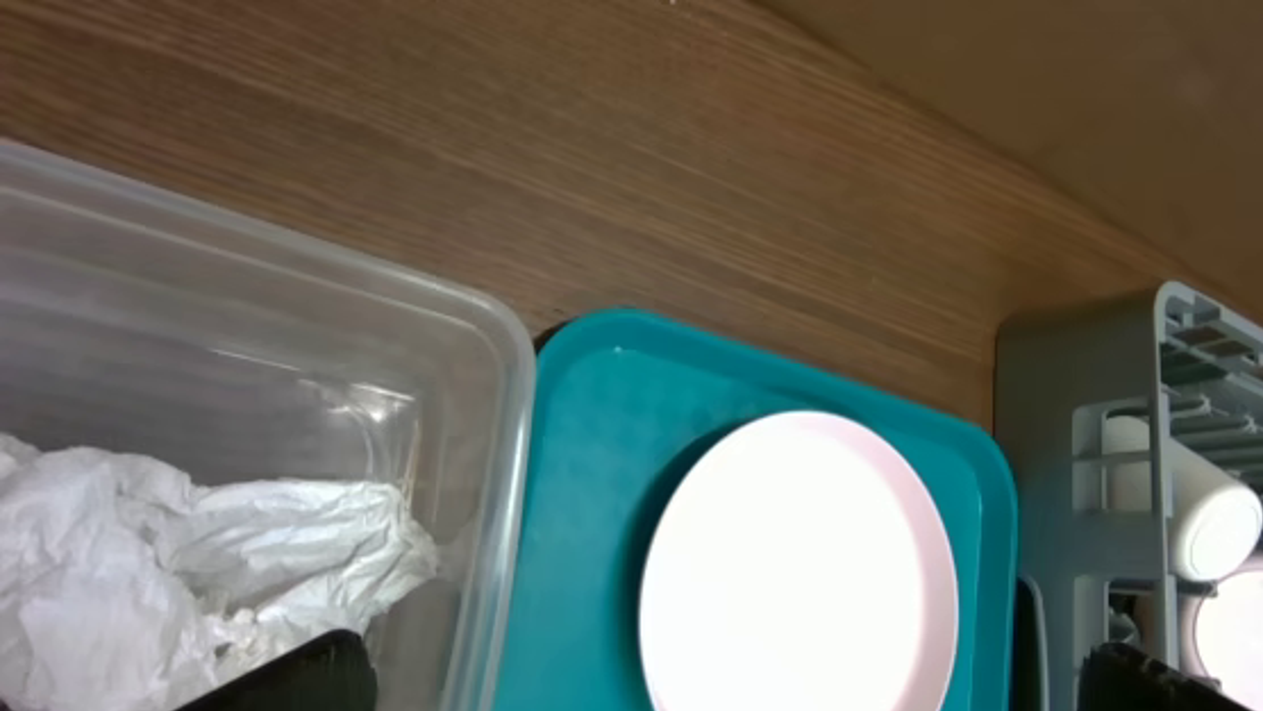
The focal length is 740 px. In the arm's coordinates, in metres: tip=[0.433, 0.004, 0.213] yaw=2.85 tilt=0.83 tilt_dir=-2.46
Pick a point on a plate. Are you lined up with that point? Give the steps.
Plate: at (800, 591)
Spot straight below the gripper: (486, 613)
Gap right in the image ≈ 0.177 m
Gap up in the image ≈ 0.000 m
Image right, in the arm's axes = (cos(yaw), sin(yaw)) = (cos(2.85), sin(2.85)) = (-0.958, 0.287)
Image up, in the arm's axes = (-sin(yaw), cos(yaw)) = (-0.287, -0.958)
Move = gap right × image right + gap up × image up = 0.177 × (-0.958, 0.287) + 0.000 × (-0.287, -0.958) = (-0.170, 0.051) m
Goal = tip + move = (0.433, 0.004) + (-0.170, 0.051) = (0.263, 0.055) m
Distance to move = √((-0.170)² + 0.051²) = 0.177 m
Lined up (within 0.02 m)? 0.177 ≥ 0.02, so no
